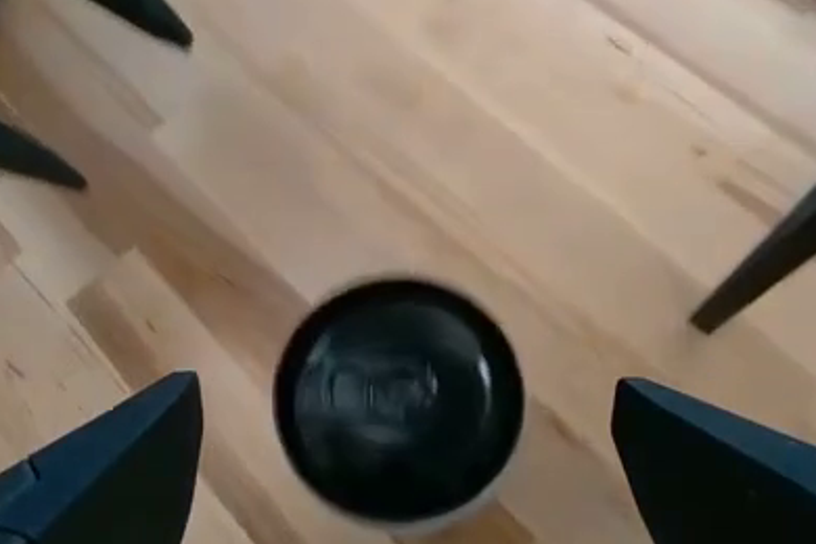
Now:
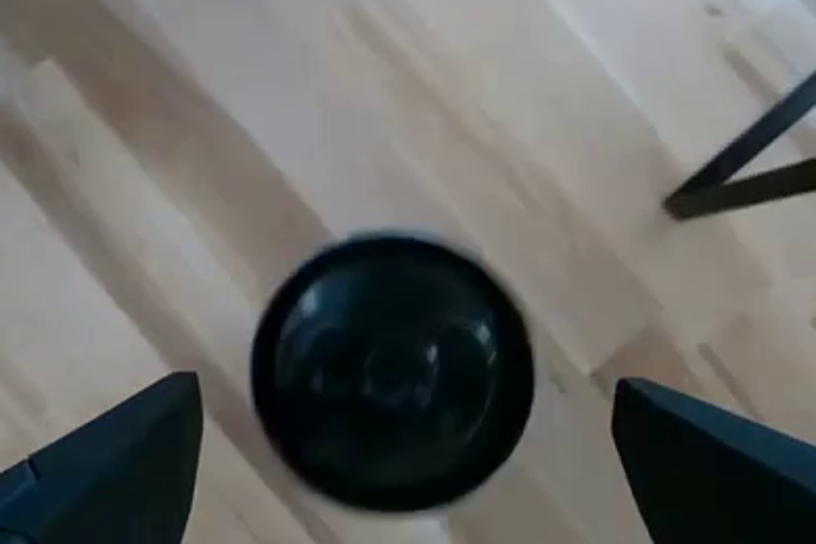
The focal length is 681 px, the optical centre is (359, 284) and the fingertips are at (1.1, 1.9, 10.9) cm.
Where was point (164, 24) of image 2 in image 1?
[227, 212]
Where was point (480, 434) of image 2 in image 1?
[479, 448]
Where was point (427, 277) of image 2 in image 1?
[424, 314]
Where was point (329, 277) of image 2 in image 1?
[339, 320]
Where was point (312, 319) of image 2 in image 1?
[328, 356]
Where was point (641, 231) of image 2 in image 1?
[672, 347]
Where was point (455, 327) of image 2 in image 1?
[450, 353]
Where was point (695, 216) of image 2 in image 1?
[721, 326]
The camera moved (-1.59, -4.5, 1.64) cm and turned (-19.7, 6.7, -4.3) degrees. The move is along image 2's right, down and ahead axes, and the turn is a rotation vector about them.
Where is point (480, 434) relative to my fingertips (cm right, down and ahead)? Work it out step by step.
In image 1: (479, 448)
Lens distortion: small
Corrected for the turn = (479, 448) rotated by (19.7, -6.7, 4.3) degrees = (392, 215)
Parallax in y = 215 − 434 = -219 px
Pixels from centre = 215 − 284 = -69 px
Depth = (focal length × move down − pixels from centre × move ahead) ÷ parallax = (681 × (-4.5) − (-69) × 1.64) ÷ (-219) = (-3064.5 − (-113.16)) ÷ (-219) = -2951.34 ÷ (-219) = 13.5 cm
Right of the camera = (x − centre x) × depth ÷ focal length = (480 − 359) × 13.5 ÷ 681 = 2.4 cm
Down from the camera = (y − centre y) × depth ÷ focal length = (434 − 284) × 13.5 ÷ 681 = 3.0 cm
Offset = (right, down, depth) − fingertips = (2.4, 3.0, 13.5) − (1.1, 1.9, 10.9) = (1.3, 1.1, 2.6) cm
Between the fingers? no
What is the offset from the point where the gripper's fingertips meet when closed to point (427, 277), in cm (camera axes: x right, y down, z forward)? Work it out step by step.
In image 1: (424, 314)
Lens distortion: small
Corrected for the turn = (424, 314) rotated by (19.7, -6.7, 4.3) degrees = (351, 76)
Parallax in y = 76 − 277 = -201 px
Pixels from centre = 76 − 284 = -208 px
Depth = (focal length × move down − pixels from centre × move ahead) ÷ parallax = (681 × (-4.5) − (-208) × 1.64) ÷ (-201) = (-3064.5 − (-341.12)) ÷ (-201) = -2723.38 ÷ (-201) = 13.5 cm
Right of the camera = (x − centre x) × depth ÷ focal length = (427 − 359) × 13.5 ÷ 681 = 1.3 cm
Down from the camera = (y − centre y) × depth ÷ focal length = (277 − 284) × 13.5 ÷ 681 = -0.1 cm
Offset = (right, down, depth) − fingertips = (1.3, -0.1, 13.5) − (1.1, 1.9, 10.9) = (0.2, -2.0, 2.6) cm
Between the fingers? no
